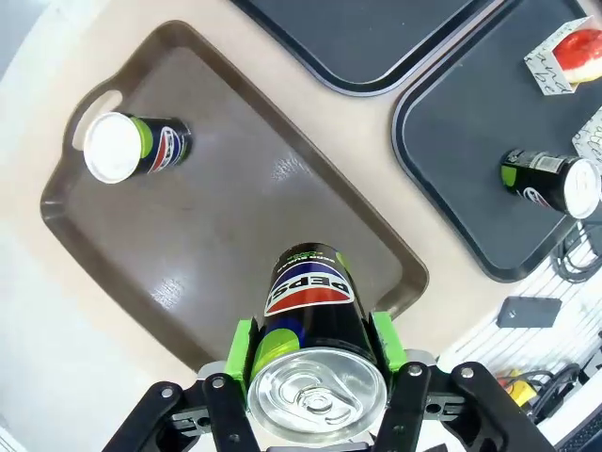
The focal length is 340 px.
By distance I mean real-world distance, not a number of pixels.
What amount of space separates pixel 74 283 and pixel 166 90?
0.282 metres

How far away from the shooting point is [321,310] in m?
0.126

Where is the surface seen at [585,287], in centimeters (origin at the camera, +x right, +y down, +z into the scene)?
(60.6, 12.1, 53.6)

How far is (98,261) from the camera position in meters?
0.363

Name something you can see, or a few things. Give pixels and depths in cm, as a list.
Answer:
- upright can (312, 320): 11.9 cm

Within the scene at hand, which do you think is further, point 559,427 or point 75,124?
point 559,427

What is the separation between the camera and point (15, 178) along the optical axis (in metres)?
0.347

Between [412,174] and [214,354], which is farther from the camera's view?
[214,354]

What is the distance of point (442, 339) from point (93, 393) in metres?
0.545

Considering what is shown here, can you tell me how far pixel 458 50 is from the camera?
0.294 meters

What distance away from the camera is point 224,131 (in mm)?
325

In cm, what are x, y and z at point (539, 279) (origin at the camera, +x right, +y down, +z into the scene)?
(44.8, 9.1, 52.6)

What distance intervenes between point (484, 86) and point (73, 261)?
53.3cm

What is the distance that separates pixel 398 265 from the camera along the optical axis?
361mm

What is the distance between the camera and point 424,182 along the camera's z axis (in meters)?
0.334

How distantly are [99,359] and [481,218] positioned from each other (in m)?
0.548

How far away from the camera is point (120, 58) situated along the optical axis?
1.004 feet

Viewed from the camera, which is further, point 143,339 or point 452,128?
point 143,339
